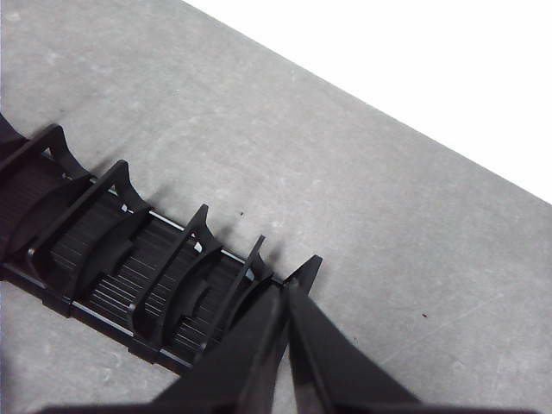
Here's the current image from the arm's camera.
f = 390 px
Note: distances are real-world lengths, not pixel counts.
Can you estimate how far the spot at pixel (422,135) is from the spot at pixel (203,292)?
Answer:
42.0 cm
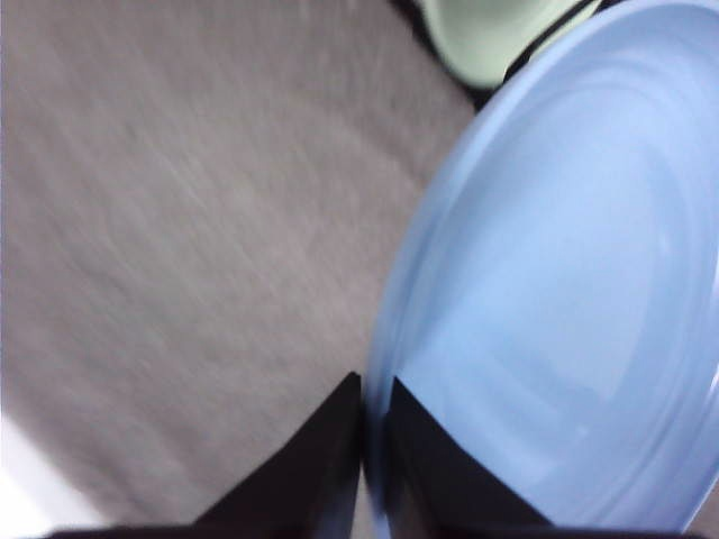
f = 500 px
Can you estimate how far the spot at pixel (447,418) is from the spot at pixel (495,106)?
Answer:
9.4 cm
